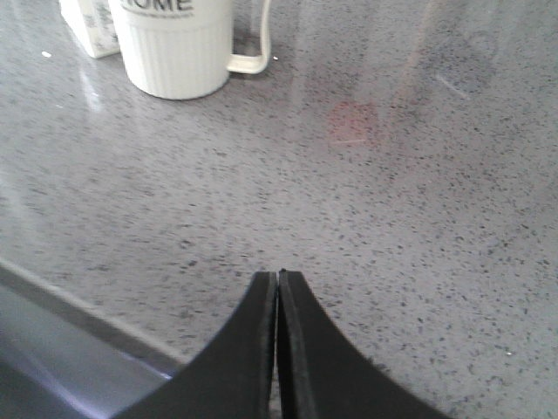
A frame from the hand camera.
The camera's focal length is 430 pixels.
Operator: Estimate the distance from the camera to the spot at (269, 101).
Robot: approximately 30.4 centimetres
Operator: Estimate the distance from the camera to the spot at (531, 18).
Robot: approximately 41.1 centimetres
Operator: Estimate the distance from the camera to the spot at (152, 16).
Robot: approximately 24.9 centimetres
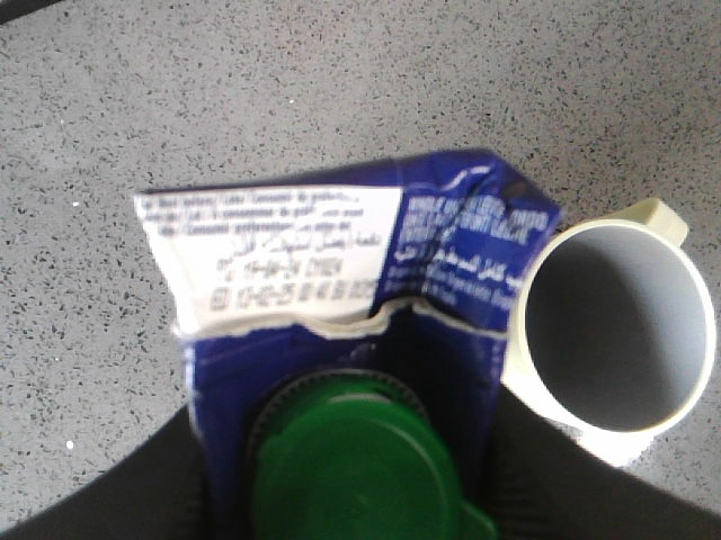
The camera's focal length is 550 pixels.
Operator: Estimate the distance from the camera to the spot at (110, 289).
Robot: approximately 28.0 centimetres
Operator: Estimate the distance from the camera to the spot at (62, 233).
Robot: approximately 28.0 centimetres
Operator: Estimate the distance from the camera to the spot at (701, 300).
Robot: approximately 22.3 centimetres
